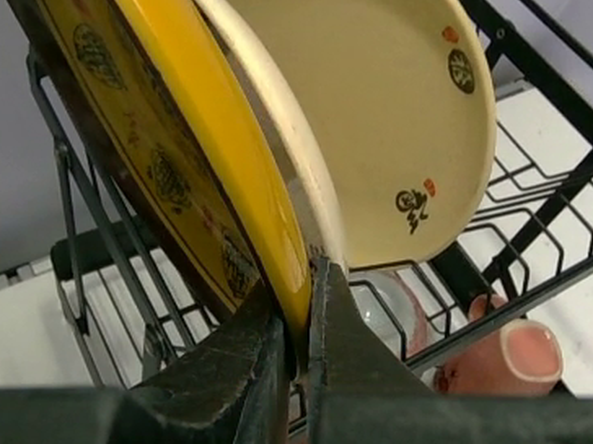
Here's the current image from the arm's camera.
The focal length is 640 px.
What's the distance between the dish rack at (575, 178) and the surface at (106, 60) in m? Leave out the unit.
0.283

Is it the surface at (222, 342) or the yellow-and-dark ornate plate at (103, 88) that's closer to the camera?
surface at (222, 342)

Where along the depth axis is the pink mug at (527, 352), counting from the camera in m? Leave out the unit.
0.406

